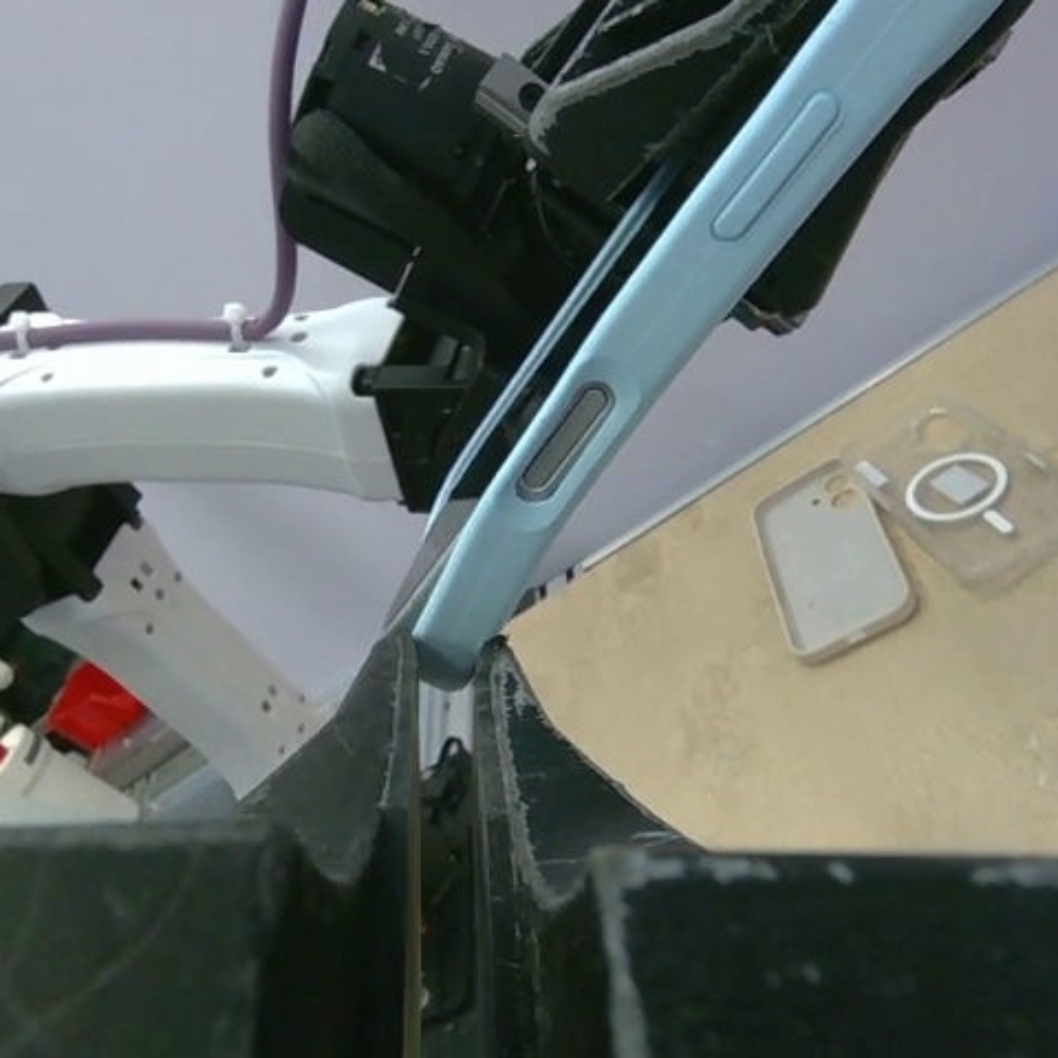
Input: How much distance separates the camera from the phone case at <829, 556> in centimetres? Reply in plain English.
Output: Depth: 59.5 cm.
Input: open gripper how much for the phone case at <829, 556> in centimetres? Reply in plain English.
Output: roughly 7.5 cm
